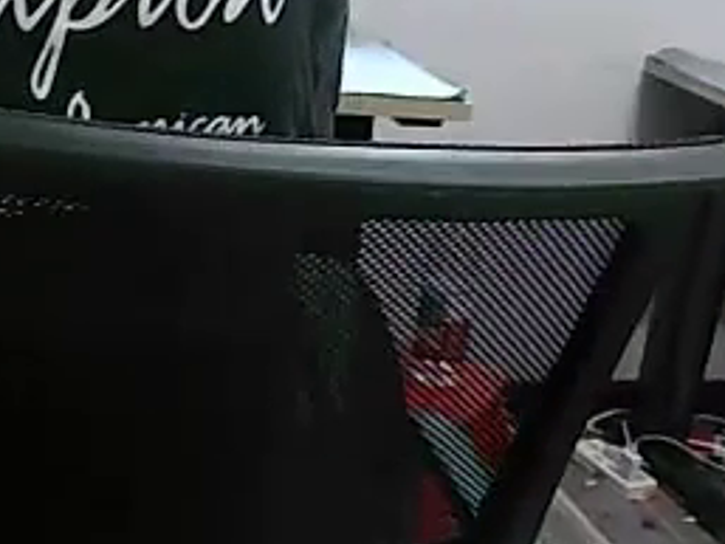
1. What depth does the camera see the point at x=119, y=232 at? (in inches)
18.5 in or so.
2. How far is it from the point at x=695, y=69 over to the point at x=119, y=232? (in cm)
About 181.8 cm, straight-line.
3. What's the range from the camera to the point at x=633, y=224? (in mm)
559 mm or so.
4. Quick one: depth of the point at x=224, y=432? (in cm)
57.5 cm or so.
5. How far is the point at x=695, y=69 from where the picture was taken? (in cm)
Roughly 214.4 cm.
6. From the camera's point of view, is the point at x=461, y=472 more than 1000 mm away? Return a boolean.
false
